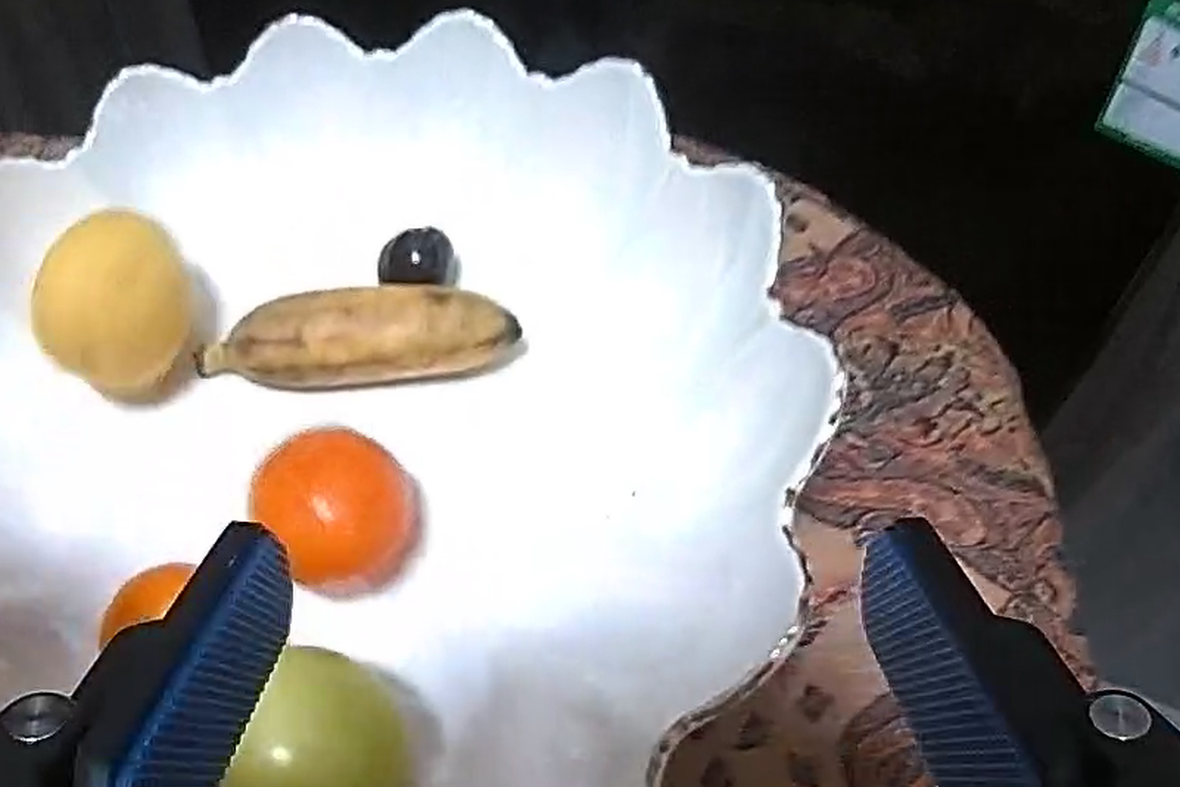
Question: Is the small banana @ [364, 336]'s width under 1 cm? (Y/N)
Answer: N

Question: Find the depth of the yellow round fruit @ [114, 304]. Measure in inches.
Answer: 9.8 in

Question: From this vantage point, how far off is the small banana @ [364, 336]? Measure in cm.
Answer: 26.8 cm

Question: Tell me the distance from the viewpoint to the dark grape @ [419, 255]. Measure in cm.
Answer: 29.0 cm

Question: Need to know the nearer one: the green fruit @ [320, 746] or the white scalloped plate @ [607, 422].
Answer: The green fruit

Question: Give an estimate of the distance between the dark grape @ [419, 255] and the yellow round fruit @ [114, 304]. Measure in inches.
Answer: 3.9 in

